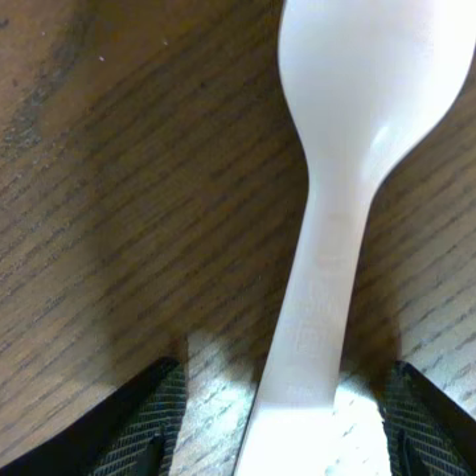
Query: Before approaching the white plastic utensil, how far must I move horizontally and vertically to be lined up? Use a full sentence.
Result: The end effector points straight at the white plastic utensil after shifting 1.6 cm right and 6.9 cm up.
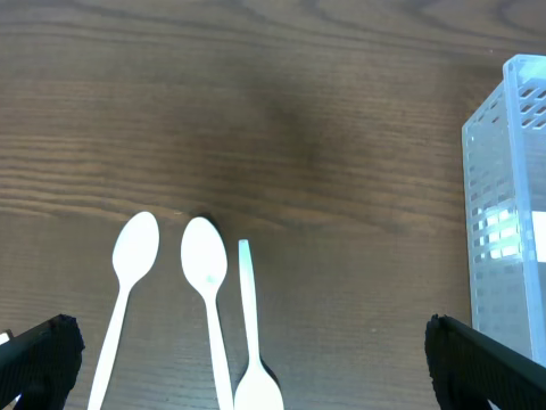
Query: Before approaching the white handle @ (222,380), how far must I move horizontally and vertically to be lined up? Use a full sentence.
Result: The end effector points straight at the white handle @ (222,380) after shifting 2.1 cm left and 18.2 cm down.
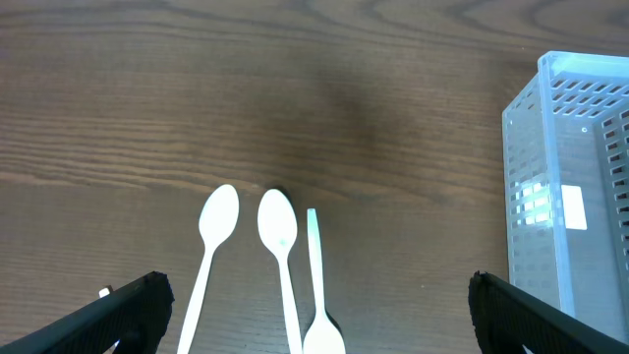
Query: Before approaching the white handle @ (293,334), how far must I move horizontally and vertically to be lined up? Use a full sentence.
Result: The end effector points straight at the white handle @ (293,334) after shifting 2.1 cm left and 18.7 cm down.
